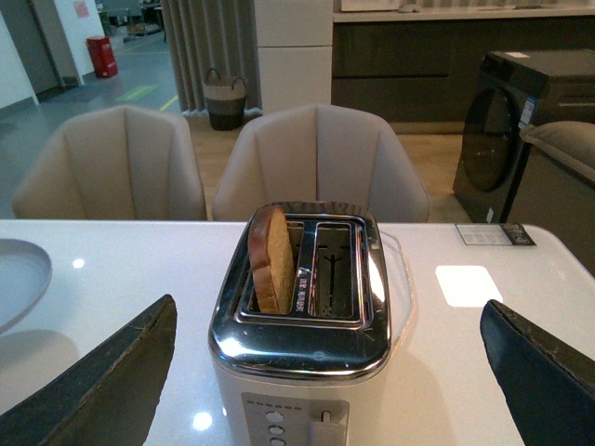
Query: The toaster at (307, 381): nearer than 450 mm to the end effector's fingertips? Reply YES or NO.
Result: YES
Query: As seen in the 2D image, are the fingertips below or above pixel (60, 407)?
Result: above
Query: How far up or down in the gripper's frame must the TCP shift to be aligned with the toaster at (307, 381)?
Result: 159 mm down
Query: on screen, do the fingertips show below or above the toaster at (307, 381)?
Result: above
